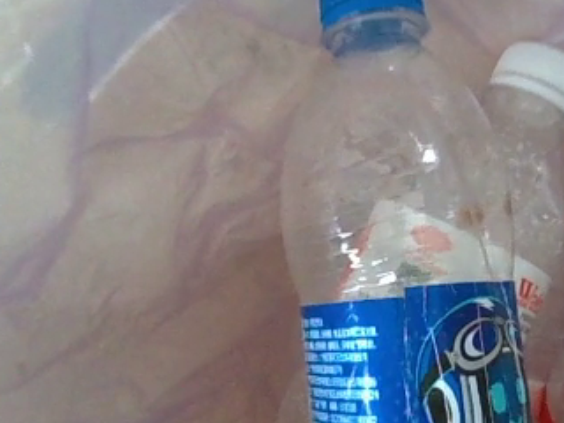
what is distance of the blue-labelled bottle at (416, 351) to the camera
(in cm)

Approximately 15.9 centimetres

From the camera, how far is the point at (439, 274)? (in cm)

Approximately 16.2 centimetres

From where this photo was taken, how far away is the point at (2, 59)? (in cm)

Approximately 16.1 centimetres

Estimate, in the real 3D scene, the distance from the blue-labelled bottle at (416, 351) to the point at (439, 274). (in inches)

Approximately 0.7 inches

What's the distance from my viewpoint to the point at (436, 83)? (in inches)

Approximately 7.3 inches

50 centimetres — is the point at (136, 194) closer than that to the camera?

Yes

